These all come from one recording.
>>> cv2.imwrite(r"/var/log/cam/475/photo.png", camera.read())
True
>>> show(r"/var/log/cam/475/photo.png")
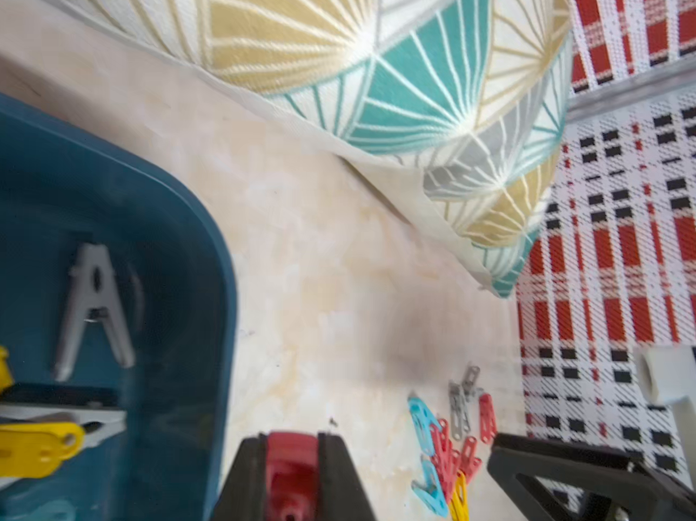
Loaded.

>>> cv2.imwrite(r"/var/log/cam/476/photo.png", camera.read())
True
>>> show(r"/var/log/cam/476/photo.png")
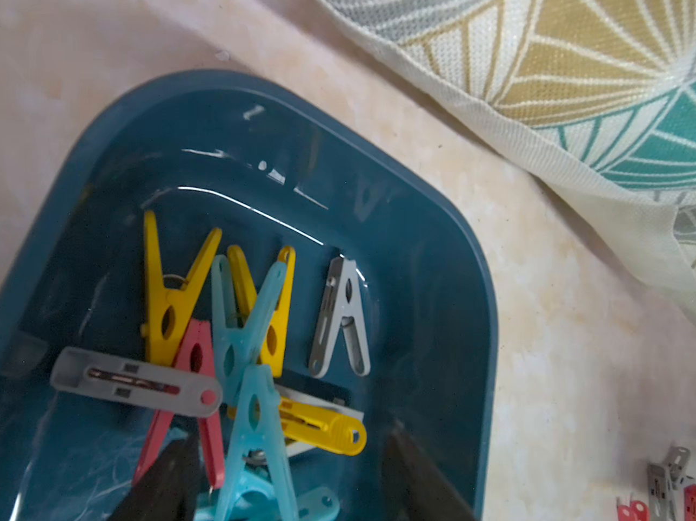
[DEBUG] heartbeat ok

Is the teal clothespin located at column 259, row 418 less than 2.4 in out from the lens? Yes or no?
no
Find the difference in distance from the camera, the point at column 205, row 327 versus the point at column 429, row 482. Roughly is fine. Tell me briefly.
2 in, approximately.
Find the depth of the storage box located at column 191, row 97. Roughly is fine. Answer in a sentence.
It's about 4 in away.
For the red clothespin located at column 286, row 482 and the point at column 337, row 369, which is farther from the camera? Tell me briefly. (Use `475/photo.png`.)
Looks like the point at column 337, row 369.
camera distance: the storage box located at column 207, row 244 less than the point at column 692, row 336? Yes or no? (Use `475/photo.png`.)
yes
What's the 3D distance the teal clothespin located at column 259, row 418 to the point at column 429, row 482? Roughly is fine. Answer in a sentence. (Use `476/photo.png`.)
It's about 3 in.
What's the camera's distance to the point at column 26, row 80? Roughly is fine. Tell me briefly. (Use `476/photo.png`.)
Roughly 5 in from the viewpoint.
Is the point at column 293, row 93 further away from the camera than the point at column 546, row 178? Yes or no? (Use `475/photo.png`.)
no
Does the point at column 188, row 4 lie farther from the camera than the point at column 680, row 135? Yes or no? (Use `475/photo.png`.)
no
